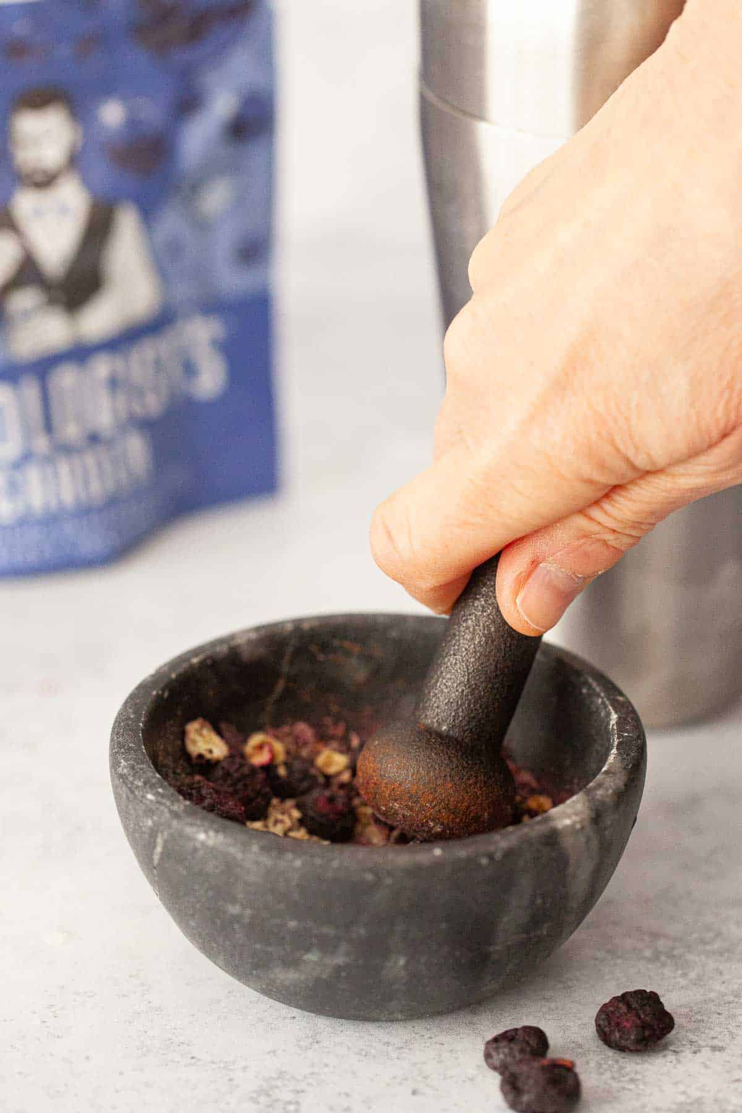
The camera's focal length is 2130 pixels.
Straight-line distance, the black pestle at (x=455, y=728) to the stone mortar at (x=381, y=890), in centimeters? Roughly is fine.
Approximately 6 centimeters.
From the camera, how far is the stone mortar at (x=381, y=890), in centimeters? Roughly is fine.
I'd say 38 centimeters.
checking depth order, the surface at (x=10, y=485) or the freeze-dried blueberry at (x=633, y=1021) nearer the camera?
the freeze-dried blueberry at (x=633, y=1021)
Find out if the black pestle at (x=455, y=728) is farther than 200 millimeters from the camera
Yes.
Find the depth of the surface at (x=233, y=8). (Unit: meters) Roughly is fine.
The depth is 0.59 meters.
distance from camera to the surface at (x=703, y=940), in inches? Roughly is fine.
17 inches from the camera.
